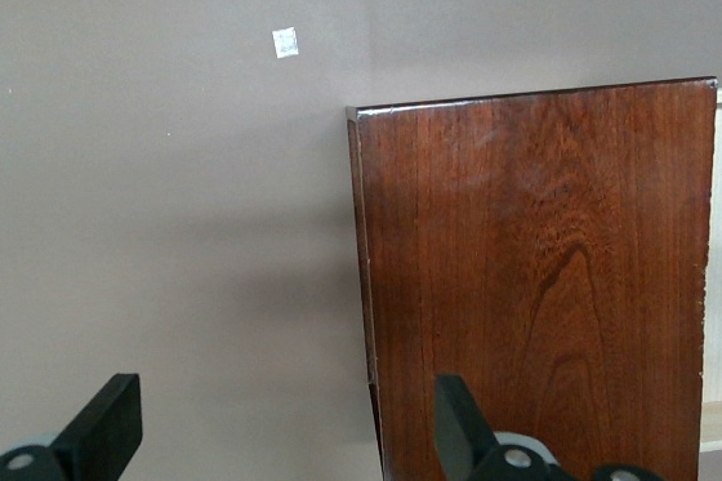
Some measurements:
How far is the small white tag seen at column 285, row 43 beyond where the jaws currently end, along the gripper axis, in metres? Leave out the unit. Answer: 0.400
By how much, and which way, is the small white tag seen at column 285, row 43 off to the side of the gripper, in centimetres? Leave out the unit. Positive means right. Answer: -2.8
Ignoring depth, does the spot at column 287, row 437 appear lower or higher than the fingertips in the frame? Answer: lower
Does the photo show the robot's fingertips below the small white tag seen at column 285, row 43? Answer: yes
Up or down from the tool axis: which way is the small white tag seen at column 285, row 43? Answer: up
